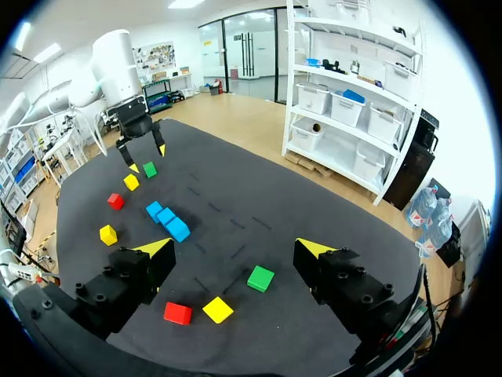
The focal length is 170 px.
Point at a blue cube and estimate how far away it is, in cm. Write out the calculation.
Pixel: (178, 229)
Edges: (170, 221), (186, 237)
Size in pixels = sqrt((186 - 170)^2 + (237 - 221)^2) = 23 px
Real size ≈ 4.1 cm
Distance = focal length * real size / size in pixels = 170 * 4.1 / 23 = 30.3 cm
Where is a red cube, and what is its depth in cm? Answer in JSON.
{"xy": [176, 313], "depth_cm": 16.5}
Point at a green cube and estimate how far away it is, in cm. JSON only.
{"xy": [260, 279], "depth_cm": 20.8}
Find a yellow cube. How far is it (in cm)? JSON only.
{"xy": [216, 309], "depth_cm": 17.6}
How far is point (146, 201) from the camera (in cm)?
36.6
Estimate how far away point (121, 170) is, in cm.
46.7
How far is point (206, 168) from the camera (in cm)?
44.9
